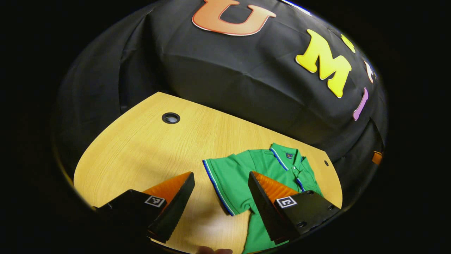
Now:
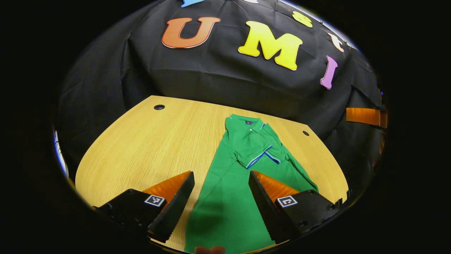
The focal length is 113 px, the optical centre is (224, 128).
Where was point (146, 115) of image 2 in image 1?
[149, 132]
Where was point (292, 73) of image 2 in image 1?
[337, 101]
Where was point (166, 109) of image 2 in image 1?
[182, 123]
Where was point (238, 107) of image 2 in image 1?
[271, 128]
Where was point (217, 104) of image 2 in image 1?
[250, 122]
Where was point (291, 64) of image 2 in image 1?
[339, 91]
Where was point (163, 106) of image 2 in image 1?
[177, 117]
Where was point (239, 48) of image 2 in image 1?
[297, 57]
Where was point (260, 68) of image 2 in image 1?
[313, 88]
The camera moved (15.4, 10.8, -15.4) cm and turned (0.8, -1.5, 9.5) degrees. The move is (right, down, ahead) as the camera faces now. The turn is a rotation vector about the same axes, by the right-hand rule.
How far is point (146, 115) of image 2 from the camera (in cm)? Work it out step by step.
In image 1: (149, 132)
Lens distortion: too large to triangulate
Depth by eye ≈ 39.5 cm
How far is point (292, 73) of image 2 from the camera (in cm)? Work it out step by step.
In image 1: (337, 101)
Lens distortion: too large to triangulate
Depth by eye ≈ 47.3 cm
